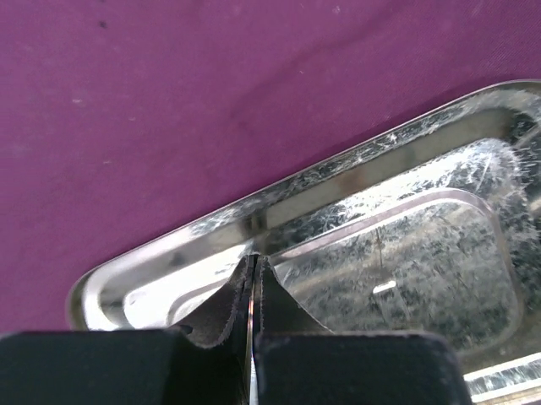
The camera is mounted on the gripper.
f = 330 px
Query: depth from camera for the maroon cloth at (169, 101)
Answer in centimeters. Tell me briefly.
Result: The maroon cloth at (169, 101) sits 13.8 centimetres from the camera.
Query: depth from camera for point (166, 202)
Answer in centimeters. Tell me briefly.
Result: Point (166, 202) sits 15.2 centimetres from the camera.
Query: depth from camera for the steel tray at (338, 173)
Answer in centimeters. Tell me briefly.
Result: The steel tray at (338, 173) sits 14.2 centimetres from the camera.
